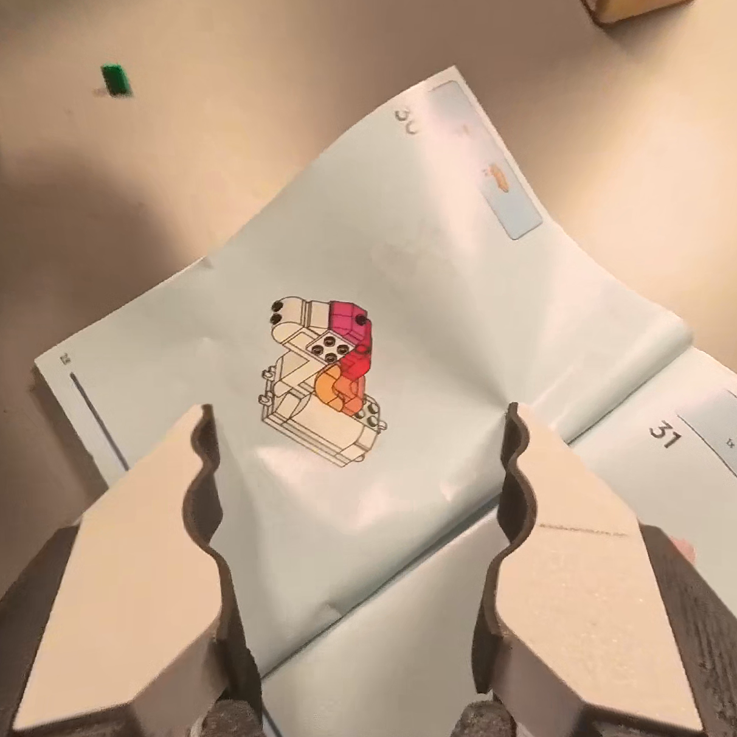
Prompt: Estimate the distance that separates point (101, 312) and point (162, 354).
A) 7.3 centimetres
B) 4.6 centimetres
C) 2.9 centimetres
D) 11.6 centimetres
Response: C)

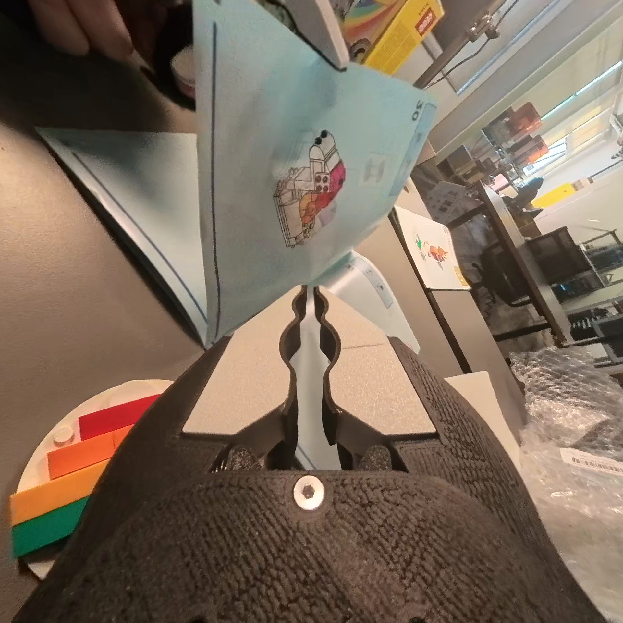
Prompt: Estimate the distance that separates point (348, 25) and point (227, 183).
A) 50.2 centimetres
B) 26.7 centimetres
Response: B)

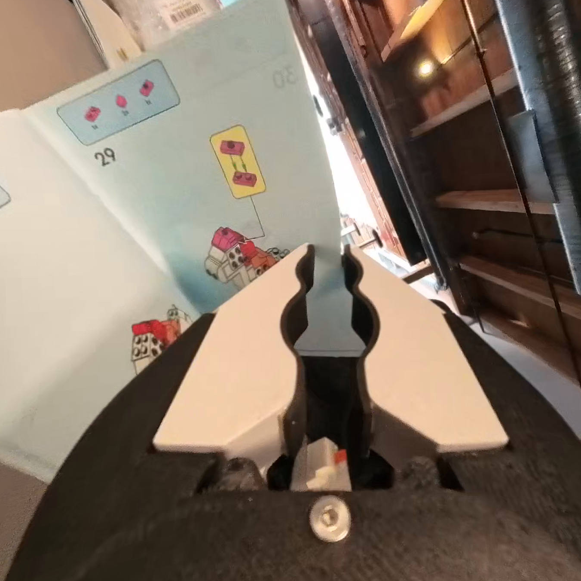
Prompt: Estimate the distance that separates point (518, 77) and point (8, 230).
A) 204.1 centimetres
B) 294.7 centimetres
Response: B)

